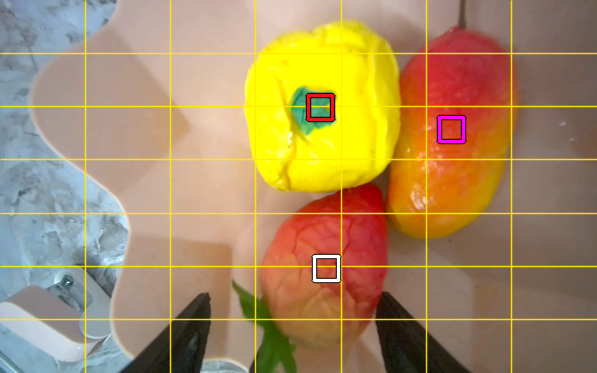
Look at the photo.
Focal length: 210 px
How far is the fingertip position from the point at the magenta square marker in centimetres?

9.1 cm.

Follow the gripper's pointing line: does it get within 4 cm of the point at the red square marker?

No.

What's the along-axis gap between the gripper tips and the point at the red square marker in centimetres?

0.6 cm.

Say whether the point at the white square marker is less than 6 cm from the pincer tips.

Yes.

